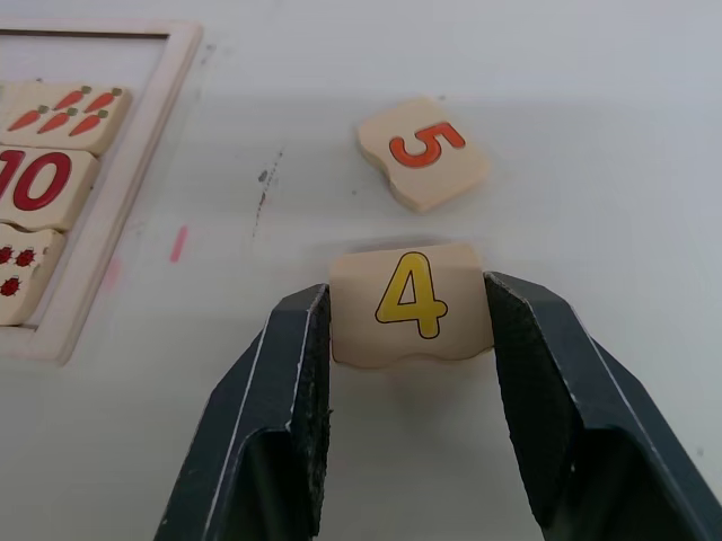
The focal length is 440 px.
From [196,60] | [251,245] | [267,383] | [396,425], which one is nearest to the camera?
[267,383]

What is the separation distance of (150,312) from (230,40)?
105 millimetres

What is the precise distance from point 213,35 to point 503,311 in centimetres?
14.4

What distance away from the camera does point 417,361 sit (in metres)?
0.10

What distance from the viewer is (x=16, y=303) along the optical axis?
0.375ft

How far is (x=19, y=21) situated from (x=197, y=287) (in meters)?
0.14

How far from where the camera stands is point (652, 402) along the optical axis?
60 mm

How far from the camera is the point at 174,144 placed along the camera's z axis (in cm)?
13.9

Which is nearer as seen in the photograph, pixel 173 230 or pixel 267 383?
pixel 267 383

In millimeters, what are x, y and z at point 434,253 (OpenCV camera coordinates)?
(18, -3, 105)

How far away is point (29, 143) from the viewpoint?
13.8 cm

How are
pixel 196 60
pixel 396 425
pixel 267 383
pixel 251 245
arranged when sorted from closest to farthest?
1. pixel 267 383
2. pixel 396 425
3. pixel 251 245
4. pixel 196 60

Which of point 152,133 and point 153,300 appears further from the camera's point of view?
point 152,133

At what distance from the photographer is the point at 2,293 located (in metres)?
0.12

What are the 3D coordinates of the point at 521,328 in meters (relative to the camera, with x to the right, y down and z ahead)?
(0.029, 0.011, 0.077)

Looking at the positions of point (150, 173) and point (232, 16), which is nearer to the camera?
point (150, 173)

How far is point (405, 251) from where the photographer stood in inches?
4.13

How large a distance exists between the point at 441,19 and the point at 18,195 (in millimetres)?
151

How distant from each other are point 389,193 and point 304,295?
0.160 feet

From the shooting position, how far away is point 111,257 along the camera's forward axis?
12.2 centimetres

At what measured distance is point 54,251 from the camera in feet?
0.40

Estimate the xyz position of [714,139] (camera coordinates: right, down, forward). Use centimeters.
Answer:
(10.6, -3.7, 12.8)

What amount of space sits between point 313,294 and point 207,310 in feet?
0.12
